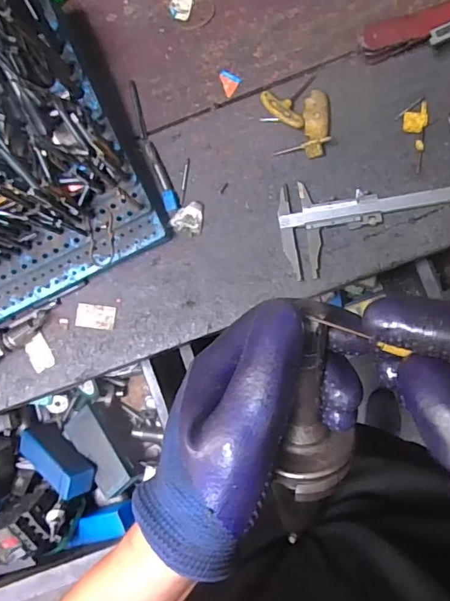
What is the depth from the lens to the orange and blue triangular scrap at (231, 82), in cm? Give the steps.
Edges: (227, 70), (227, 98)
Actual span across the line of sight ≈ 3.2 cm
Span in pixels = 98 - 70 = 28 px
Focal length ≈ 470 px
Distance = focal length * actual span / span in pixels = 470 * 3.2 / 28 = 53.7 cm
